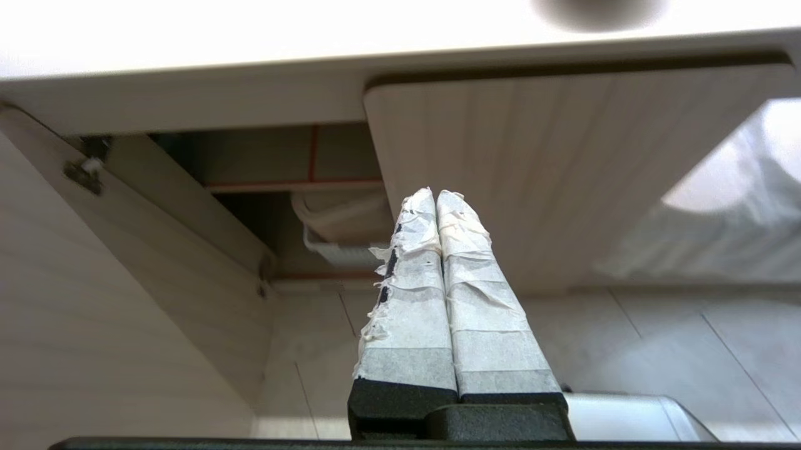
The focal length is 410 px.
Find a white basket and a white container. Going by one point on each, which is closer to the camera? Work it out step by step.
White basket: at (346, 257), depth ≈ 106.6 cm
White container: at (346, 214), depth ≈ 90.5 cm
Comparison: 90.5 < 106.6
Closer to the camera: white container
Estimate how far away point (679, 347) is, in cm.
108.0
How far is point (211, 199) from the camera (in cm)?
83.1
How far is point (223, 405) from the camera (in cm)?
91.1
